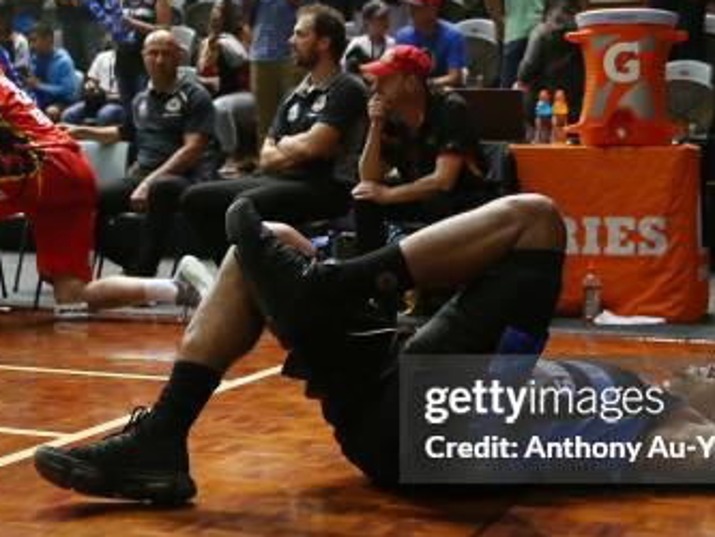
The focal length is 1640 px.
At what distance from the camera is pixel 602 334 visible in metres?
7.88

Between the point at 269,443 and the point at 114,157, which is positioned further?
the point at 114,157

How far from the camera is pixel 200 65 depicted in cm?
1169

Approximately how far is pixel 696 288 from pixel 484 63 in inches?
163

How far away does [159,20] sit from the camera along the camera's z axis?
40.9ft

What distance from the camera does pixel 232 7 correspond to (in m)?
11.6

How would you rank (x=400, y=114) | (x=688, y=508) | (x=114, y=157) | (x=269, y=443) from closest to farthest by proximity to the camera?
(x=688, y=508) → (x=269, y=443) → (x=400, y=114) → (x=114, y=157)

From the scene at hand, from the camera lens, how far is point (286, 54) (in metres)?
11.5

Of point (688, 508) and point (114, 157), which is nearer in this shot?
point (688, 508)

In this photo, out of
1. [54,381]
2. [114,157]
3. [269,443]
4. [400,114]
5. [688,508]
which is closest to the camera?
[688,508]

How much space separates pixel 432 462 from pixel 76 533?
0.95 m

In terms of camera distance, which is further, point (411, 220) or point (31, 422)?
point (411, 220)

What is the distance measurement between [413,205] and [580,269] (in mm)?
1103

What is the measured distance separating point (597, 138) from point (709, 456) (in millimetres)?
4241

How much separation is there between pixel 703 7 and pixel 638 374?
24.3 ft

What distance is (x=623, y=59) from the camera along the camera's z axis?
8411 millimetres

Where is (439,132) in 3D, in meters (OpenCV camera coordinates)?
(0.38, -0.63, 7.60)

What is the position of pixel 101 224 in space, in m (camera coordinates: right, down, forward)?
(-1.50, -0.26, 9.54)

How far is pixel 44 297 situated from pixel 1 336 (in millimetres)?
1851

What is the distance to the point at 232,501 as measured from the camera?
424cm

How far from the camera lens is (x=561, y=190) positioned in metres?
8.50

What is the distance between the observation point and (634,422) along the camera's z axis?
14.1 ft

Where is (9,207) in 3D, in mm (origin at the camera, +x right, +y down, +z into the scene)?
(-1769, -311, 8263)
